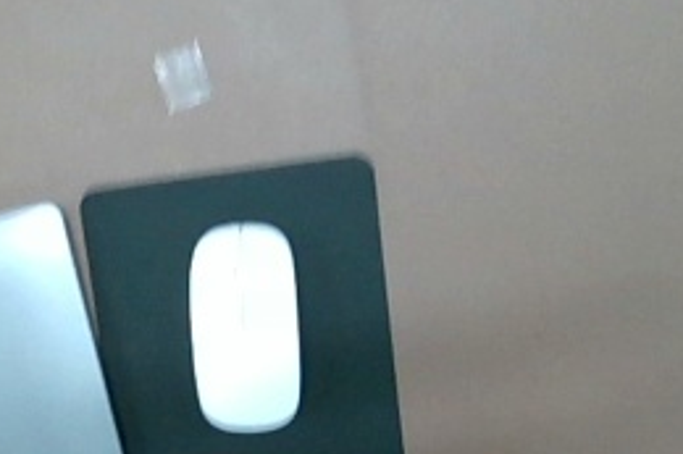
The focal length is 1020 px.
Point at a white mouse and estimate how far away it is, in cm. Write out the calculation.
Pixel: (242, 279)
Endpoints: (239, 223), (249, 430)
Size in the image = √((249 − 239)² + (430 − 223)²) = 207 px
Actual size ≈ 11.6 cm
Depth = focal length × actual size / size in the image = 1020 × 11.6 / 207 = 57.2 cm
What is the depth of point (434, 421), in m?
0.57
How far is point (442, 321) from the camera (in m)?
0.56
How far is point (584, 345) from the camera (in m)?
0.56
